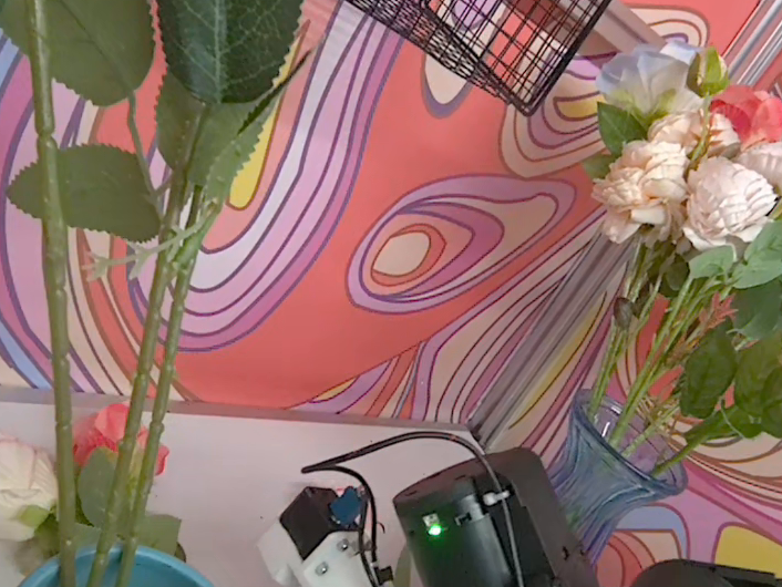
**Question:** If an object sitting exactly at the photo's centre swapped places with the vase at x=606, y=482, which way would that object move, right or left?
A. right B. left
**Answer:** A

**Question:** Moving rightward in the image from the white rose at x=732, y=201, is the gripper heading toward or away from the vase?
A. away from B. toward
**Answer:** A

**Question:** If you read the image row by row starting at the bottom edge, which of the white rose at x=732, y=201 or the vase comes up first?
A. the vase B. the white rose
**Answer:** A

